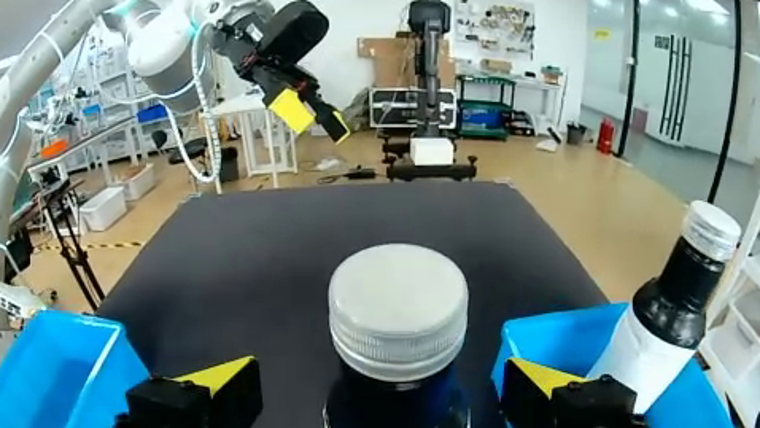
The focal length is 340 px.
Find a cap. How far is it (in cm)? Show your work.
Location: (399, 295)
Endpoints: (329, 312), (466, 312)
Apparent span = 466 - 329 = 137 px
Physical span: about 3.6 cm
Distance = focal length * physical span / apparent span = 340 * 3.6 / 137 = 8.9 cm
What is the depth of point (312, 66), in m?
3.617
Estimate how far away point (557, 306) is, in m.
0.363
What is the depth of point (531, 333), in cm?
25.3
